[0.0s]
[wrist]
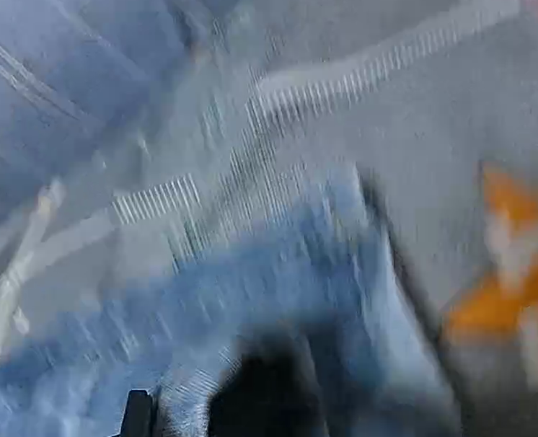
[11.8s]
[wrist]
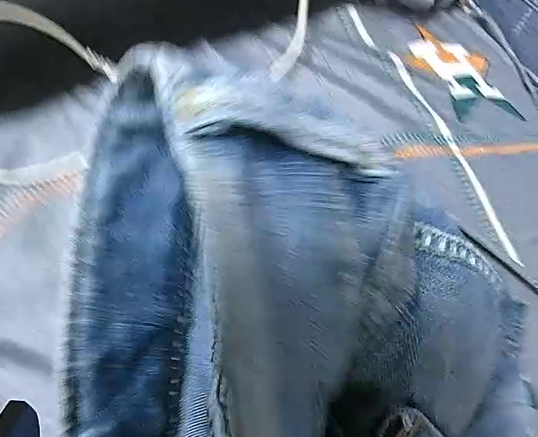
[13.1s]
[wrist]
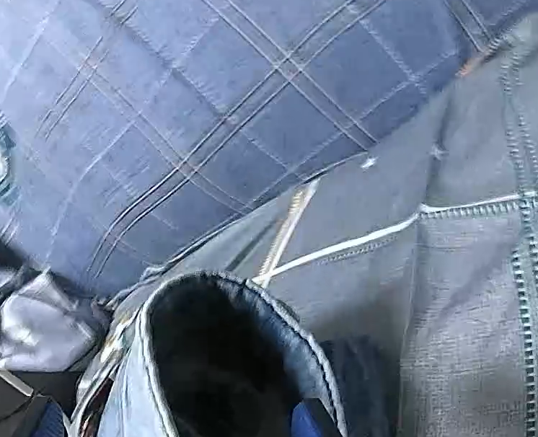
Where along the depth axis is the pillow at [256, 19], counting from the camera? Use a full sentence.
The estimated depth of the pillow at [256, 19] from the camera is 35.7 cm.
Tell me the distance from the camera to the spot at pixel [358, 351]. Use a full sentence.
The distance between the lens and the spot at pixel [358, 351] is 22.1 cm.
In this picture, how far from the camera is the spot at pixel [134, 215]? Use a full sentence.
The range from the camera to the spot at pixel [134, 215] is 50.6 cm.
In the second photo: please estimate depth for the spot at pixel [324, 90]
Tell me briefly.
The depth of the spot at pixel [324, 90] is 28.4 cm.
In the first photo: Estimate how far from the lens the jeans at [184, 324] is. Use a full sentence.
Relative to the camera, the jeans at [184, 324] sit at a depth of 19.8 cm.
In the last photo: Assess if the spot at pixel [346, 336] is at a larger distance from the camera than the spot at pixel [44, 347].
no
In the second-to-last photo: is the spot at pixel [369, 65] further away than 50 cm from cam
no
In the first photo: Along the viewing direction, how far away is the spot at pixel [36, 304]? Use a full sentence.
In camera coordinates, the spot at pixel [36, 304] has a depth of 29.3 cm.
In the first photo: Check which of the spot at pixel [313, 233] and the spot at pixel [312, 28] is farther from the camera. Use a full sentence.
Of the spot at pixel [313, 233] and the spot at pixel [312, 28], the one sitting further away is the spot at pixel [312, 28].
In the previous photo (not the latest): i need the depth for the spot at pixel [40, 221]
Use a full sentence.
In camera coordinates, the spot at pixel [40, 221] has a depth of 22.4 cm.
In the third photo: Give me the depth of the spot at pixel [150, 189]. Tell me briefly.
The spot at pixel [150, 189] sits 48.0 cm from the camera.
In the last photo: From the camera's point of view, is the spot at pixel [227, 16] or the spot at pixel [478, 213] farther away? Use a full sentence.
Comparing how far the spot at pixel [478, 213] and the spot at pixel [227, 16] are from the camera, the farther is the spot at pixel [227, 16].
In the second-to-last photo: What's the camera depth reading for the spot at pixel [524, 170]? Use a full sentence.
The spot at pixel [524, 170] is at a depth of 29.0 cm.
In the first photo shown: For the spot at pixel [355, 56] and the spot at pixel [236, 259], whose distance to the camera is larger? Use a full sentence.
As for the spot at pixel [355, 56] and the spot at pixel [236, 259], the farther away is the spot at pixel [355, 56].
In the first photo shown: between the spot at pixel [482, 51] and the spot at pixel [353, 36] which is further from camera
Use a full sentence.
Out of the spot at pixel [482, 51] and the spot at pixel [353, 36], the one further from the camera is the spot at pixel [353, 36].
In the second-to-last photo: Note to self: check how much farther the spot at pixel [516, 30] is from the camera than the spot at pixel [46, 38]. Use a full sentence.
With the spot at pixel [46, 38] set to zero depth, the spot at pixel [516, 30] sits at 9.2 cm.
